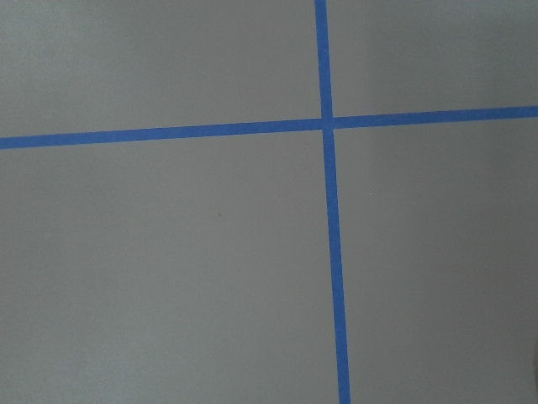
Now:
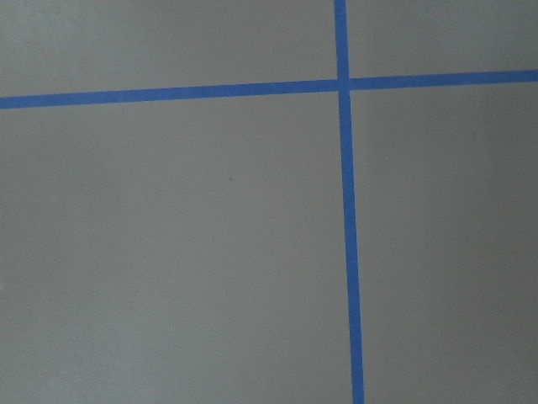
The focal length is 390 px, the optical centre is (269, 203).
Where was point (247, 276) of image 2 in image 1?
[236, 309]
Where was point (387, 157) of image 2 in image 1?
[370, 193]
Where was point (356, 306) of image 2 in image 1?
[343, 338]
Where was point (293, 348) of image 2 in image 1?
[282, 379]
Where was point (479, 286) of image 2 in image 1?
[462, 317]
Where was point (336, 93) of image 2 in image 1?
[320, 131]
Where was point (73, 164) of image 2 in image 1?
[67, 202]
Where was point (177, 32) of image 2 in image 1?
[167, 75]
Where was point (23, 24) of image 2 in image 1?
[19, 68]
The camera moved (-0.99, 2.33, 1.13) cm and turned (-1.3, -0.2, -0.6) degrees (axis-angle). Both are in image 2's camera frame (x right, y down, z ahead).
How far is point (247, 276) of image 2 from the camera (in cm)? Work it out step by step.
Same point in image 1: (236, 309)
Lens distortion: small
Without the rotation = (236, 309) rotated by (1.3, 0.2, 0.6) degrees = (237, 299)
Shift in y = 299 − 276 = 23 px
Pixels from centre = 299 − 203 = 96 px
Depth = (focal length × move down − pixels from centre × move ahead) / shift = (390 × 2.33 − 96 × 1.13) / 23 = (908.7 − 108.48) / 23 = 800.22 / 23 = 34.8 cm
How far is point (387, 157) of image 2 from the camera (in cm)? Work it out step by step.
Same point in image 1: (370, 193)
Lens distortion: small
Without the rotation = (370, 193) rotated by (1.3, 0.2, 0.6) degrees = (372, 185)
Shift in y = 185 − 157 = 28 px
Pixels from centre = 185 − 203 = -18 px
Depth = (focal length × move down − pixels from centre × move ahead) / shift = (390 × 2.33 − (-18) × 1.13) / 28 = (908.7 − (-20.34)) / 28 = 929.04 / 28 = 33.2 cm
